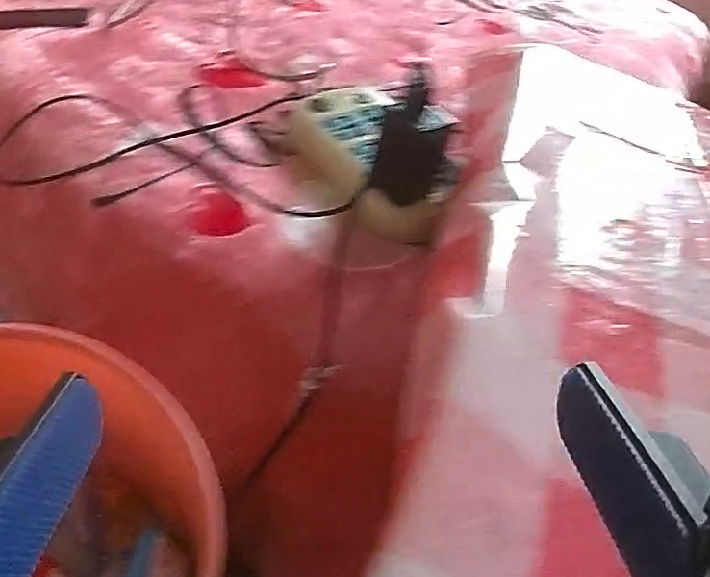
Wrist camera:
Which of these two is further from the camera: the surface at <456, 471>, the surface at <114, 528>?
the surface at <114, 528>
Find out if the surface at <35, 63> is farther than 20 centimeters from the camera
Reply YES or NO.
YES
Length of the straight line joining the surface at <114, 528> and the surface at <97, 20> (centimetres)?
59.9 centimeters
